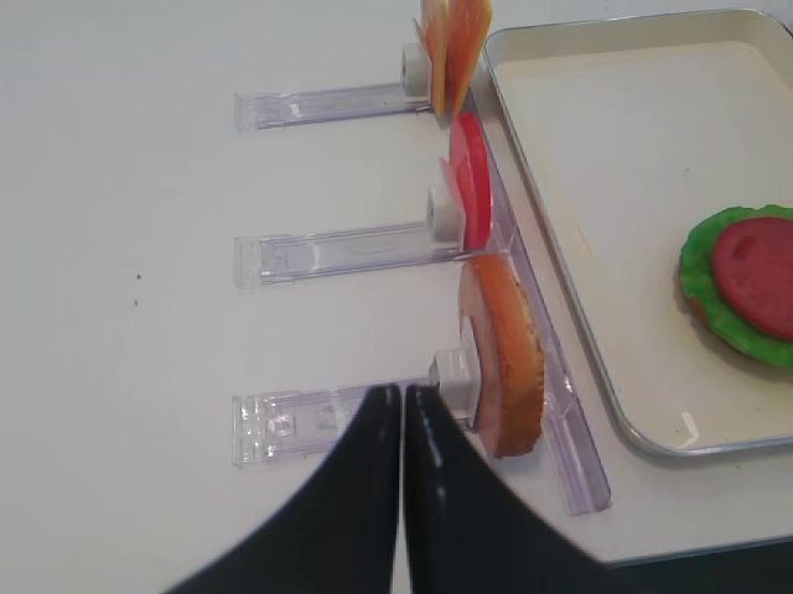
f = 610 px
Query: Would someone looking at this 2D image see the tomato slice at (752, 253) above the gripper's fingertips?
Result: Yes.
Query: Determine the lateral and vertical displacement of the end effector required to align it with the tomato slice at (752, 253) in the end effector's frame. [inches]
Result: 6.4 in right, then 1.0 in down.
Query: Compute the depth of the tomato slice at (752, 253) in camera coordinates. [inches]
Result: 11.1 in.
